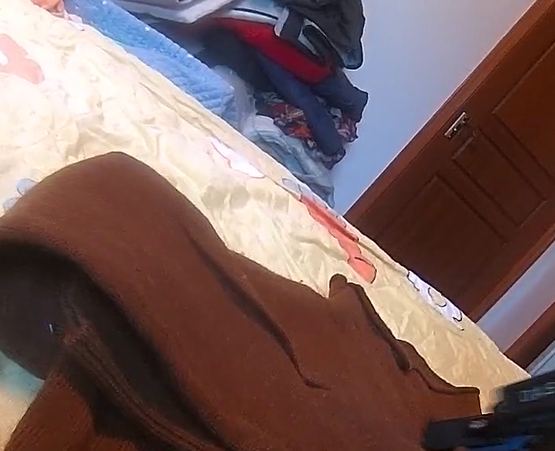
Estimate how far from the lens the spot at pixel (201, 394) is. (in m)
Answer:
0.160
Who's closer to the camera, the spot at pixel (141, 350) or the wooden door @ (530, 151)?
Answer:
spot at pixel (141, 350)
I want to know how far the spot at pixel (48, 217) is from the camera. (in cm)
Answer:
15.7
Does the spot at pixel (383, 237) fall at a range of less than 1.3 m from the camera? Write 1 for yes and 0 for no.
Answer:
0
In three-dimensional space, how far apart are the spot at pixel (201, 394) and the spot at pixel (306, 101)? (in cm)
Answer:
193.1
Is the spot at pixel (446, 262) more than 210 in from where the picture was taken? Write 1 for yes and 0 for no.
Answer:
0
